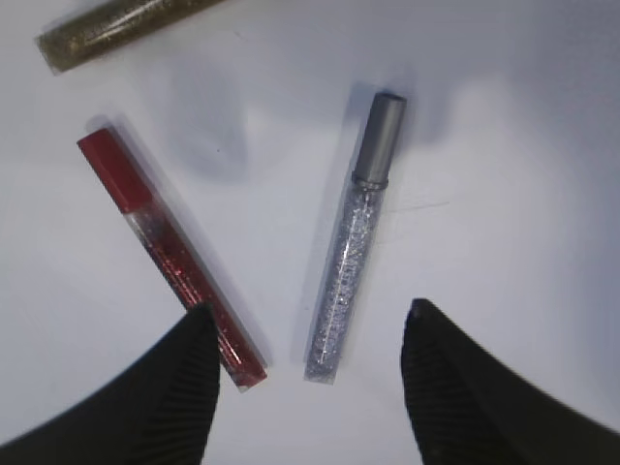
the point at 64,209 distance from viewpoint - 8 inches
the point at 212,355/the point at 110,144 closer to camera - the point at 212,355
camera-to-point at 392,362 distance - 8 inches
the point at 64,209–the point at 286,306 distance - 4 inches
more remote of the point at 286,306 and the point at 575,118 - the point at 286,306
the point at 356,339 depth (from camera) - 8 inches
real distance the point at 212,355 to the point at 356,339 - 4 inches
